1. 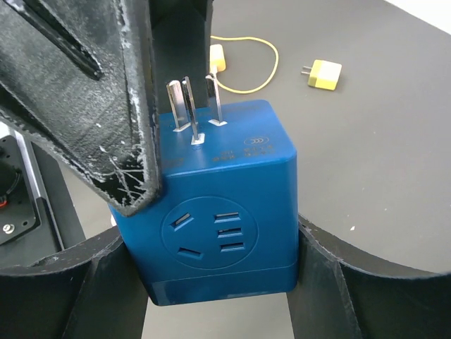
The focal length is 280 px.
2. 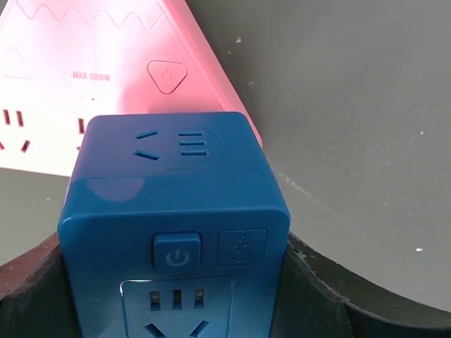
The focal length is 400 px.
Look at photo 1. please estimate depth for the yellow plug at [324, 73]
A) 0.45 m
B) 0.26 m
A) 0.45 m
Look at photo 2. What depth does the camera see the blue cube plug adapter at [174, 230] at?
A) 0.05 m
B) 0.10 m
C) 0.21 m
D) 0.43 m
B) 0.10 m
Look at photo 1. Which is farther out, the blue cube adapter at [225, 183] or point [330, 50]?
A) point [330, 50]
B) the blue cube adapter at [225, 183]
A) point [330, 50]
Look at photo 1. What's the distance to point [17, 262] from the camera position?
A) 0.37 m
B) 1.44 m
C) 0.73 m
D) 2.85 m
A) 0.37 m
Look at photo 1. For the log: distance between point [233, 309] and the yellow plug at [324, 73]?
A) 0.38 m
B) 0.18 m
A) 0.38 m
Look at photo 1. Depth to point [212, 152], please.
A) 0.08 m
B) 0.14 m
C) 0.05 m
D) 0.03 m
A) 0.08 m
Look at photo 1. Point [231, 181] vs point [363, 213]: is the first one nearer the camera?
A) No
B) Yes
B) Yes
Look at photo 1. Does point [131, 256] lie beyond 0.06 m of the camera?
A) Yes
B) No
A) Yes
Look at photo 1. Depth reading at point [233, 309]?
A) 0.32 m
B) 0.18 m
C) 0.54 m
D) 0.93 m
A) 0.32 m
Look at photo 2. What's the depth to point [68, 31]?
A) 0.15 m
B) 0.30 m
A) 0.15 m
